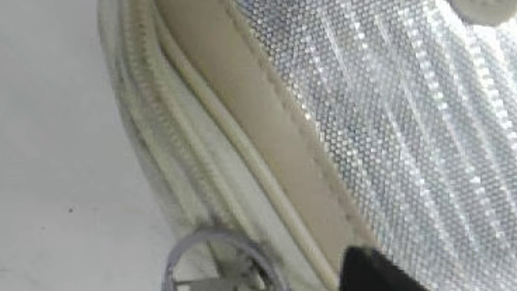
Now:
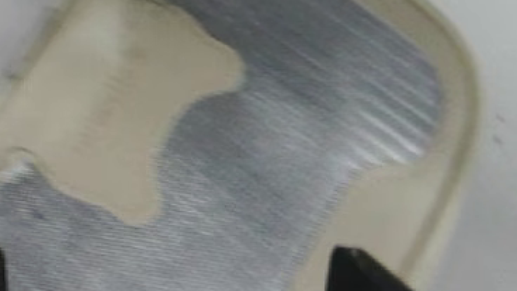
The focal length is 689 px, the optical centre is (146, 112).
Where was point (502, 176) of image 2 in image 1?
out of view
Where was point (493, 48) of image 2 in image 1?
out of view
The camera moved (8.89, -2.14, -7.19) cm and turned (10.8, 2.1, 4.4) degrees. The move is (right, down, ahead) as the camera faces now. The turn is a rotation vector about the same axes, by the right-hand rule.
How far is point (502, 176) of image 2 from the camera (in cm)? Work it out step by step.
Same point in image 1: out of view, so can't triangulate
Estimated depth ≈ 35.4 cm
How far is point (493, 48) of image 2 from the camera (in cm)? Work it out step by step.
Same point in image 1: out of view, so can't triangulate
Estimated depth ≈ 36.7 cm
